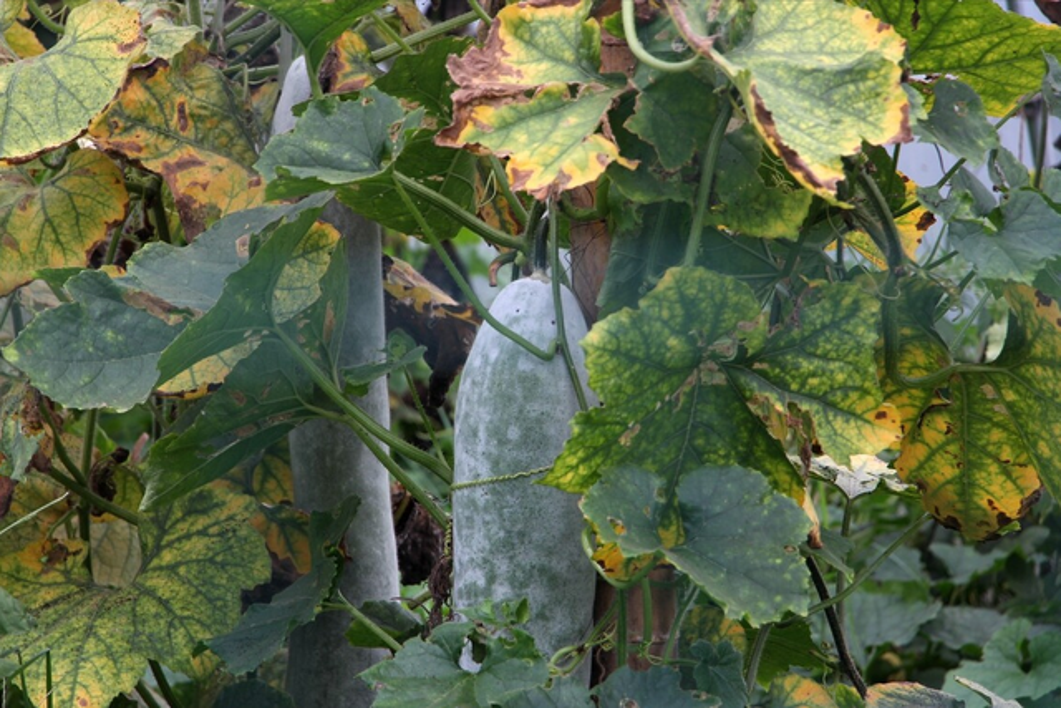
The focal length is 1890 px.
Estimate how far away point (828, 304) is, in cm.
177.4
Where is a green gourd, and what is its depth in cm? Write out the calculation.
Position in the image: (519, 441)
Edges: (516, 282), (546, 654)
Size in the image = √((546 - 516)² + (654 - 282)²) = 373 px
Real size ≈ 36.8 cm
Distance from the camera = focal length × real size / size in the image = 1890 × 36.8 / 373 = 186.5 cm
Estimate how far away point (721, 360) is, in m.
1.769
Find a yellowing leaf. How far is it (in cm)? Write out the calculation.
Position in the image: (186, 140)
Edges: (131, 75), (244, 208)
Size in the image = √((244 - 131)² + (208 - 75)²) = 175 px
Real size ≈ 20.6 cm
Distance from the camera = focal length × real size / size in the image = 1890 × 20.6 / 175 = 222.5 cm
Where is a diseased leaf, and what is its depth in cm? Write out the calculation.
Position in the image: (712, 534)
Edges: (594, 486), (806, 576)
Size in the image = √((806 - 594)² + (576 - 486)²) = 230 px
Real size ≈ 20.9 cm
Distance from the camera = focal length × real size / size in the image = 1890 × 20.9 / 230 = 171.7 cm
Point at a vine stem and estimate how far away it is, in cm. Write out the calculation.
Position in the image: (463, 281)
Edges: (395, 173), (544, 360)
Size in the image = √((544 - 395)² + (360 - 173)²) = 239 px
Real size ≈ 23.9 cm
Distance from the camera = focal length × real size / size in the image = 1890 × 23.9 / 239 = 189.0 cm
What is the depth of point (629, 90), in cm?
176.7
